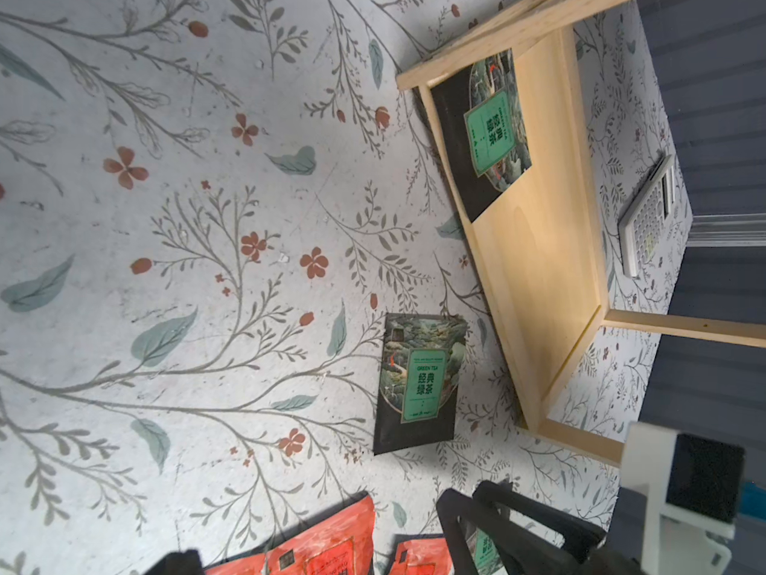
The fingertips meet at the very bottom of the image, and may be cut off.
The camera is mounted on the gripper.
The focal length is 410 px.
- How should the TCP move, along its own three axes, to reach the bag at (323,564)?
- Left 1.6 inches; down 5.7 inches; forward 4.2 inches
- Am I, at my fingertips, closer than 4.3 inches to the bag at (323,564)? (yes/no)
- No
